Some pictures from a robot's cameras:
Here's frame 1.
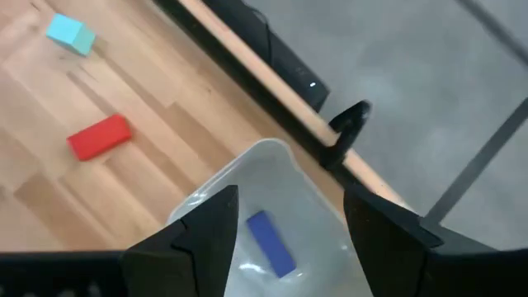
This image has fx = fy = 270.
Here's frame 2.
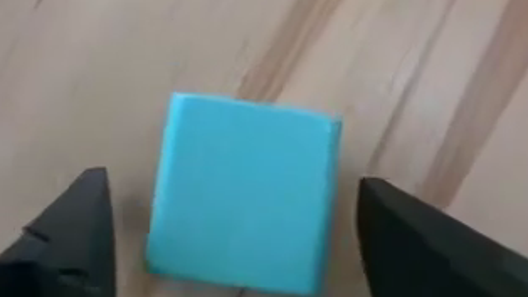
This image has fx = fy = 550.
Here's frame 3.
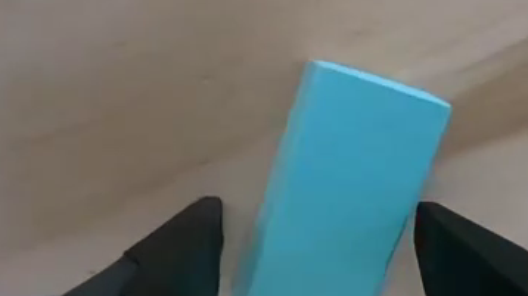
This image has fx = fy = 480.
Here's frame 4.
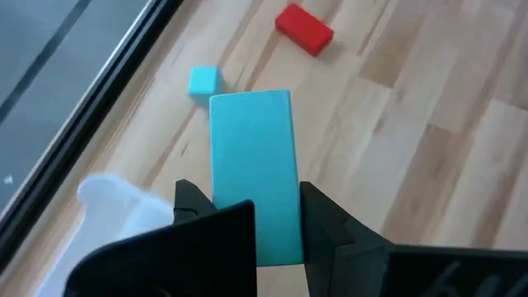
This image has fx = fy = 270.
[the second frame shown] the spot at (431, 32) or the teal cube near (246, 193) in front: The teal cube near (246, 193).
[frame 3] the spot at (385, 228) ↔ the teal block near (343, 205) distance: 1.0 cm.
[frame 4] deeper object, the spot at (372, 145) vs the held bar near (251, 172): The spot at (372, 145).
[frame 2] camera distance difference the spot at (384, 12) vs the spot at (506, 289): 5.3 cm.
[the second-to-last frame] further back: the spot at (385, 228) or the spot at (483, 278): The spot at (385, 228).
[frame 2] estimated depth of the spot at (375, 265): 9.7 cm.
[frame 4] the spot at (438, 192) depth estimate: 24.3 cm.
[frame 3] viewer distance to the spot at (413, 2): 8.8 cm.
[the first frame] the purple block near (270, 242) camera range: 31.3 cm.
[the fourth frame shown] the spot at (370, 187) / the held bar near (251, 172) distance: 18.9 cm.
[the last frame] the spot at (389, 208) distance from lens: 24.5 cm.
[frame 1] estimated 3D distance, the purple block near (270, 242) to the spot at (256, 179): 7.6 cm.
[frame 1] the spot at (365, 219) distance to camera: 8.6 cm.
